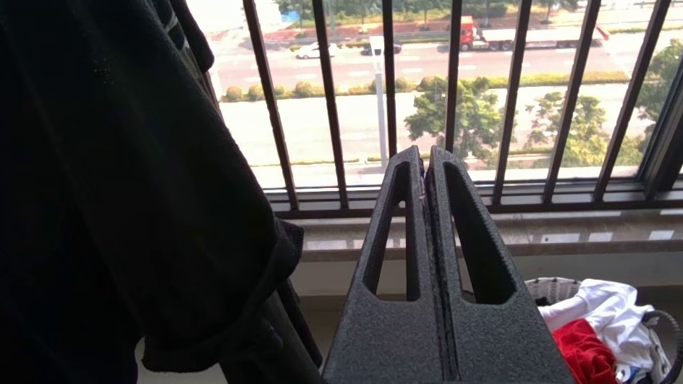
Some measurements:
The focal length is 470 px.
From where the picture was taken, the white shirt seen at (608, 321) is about 84.5 cm away.
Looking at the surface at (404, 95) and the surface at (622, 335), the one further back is the surface at (404, 95).
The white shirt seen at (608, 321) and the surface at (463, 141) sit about 47.7 cm from each other.
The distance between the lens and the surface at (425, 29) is 87.9 cm.
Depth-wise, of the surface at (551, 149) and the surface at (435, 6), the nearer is the surface at (435, 6).
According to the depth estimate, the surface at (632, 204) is 109.5 cm from the camera.
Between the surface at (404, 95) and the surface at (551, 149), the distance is 38.0 cm.
